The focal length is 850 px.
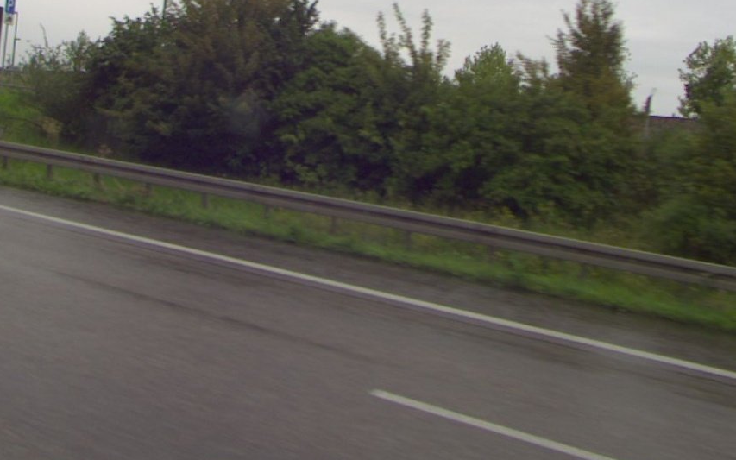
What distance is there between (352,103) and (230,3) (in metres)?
4.16

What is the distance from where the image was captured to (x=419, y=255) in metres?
13.2

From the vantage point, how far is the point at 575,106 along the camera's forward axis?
18089mm

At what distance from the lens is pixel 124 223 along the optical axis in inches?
495

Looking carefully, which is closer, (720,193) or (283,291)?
(283,291)

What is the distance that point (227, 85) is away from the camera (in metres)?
19.3

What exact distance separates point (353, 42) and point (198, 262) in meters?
11.4

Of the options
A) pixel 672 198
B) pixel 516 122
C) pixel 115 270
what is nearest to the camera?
pixel 115 270

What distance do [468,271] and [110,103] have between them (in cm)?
1447

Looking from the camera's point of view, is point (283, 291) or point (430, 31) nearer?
point (283, 291)

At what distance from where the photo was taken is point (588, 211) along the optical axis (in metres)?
17.0

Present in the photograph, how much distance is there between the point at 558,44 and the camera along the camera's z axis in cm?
1951

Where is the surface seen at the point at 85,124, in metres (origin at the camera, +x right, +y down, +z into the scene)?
(-7.87, -2.79, 22.87)

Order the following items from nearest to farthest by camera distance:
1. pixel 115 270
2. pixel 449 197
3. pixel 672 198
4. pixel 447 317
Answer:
1. pixel 115 270
2. pixel 447 317
3. pixel 672 198
4. pixel 449 197

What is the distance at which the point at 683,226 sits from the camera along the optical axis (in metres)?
14.4

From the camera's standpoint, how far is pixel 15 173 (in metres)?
16.8

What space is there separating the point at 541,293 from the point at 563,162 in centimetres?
553

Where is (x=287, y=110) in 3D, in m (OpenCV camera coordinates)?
(-1.84, -2.60, 19.18)

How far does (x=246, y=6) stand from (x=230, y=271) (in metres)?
11.9

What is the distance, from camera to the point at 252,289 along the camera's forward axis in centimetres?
876

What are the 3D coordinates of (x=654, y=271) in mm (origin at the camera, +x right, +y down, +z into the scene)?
(3812, 497, 12281)

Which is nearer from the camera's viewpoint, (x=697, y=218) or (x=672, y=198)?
(x=697, y=218)

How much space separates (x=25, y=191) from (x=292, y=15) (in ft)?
25.9
